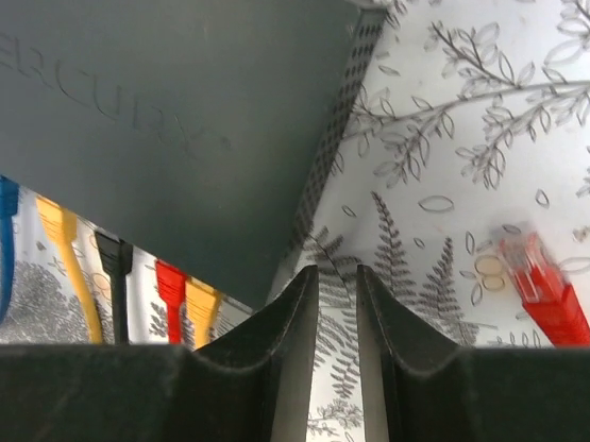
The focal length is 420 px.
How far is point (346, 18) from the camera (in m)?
0.093
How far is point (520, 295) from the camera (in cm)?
12.8
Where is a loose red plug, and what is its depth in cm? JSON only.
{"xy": [544, 293], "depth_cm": 12.1}
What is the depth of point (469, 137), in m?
0.119
